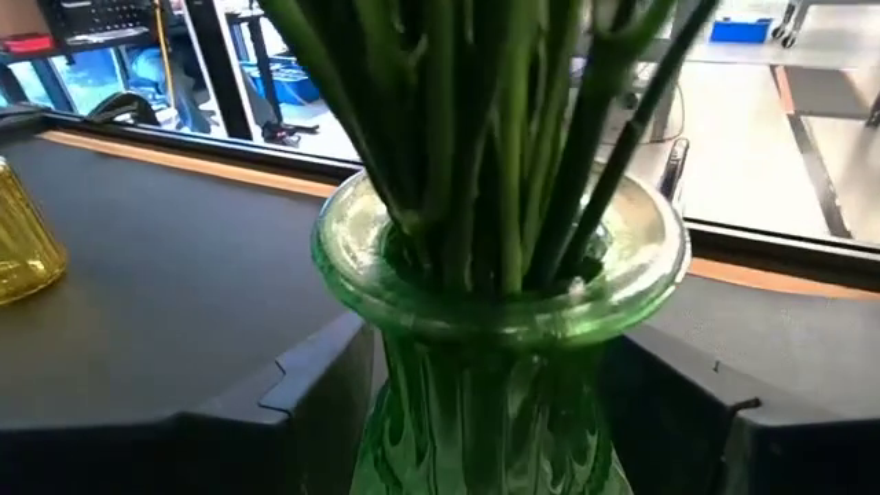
The way the green vase @ column 487, row 426 must go, vertically in the frame, to land at the yellow vase @ column 32, row 252 is up.
In the image, the sideways direction toward the yellow vase @ column 32, row 252 for the gripper is left.
Carrying the yellow vase @ column 32, row 252 to the green vase @ column 487, row 426 means a horizontal move to the right in the frame.
toward the green vase @ column 487, row 426, the camera-relative depth direction for the yellow vase @ column 32, row 252: closer
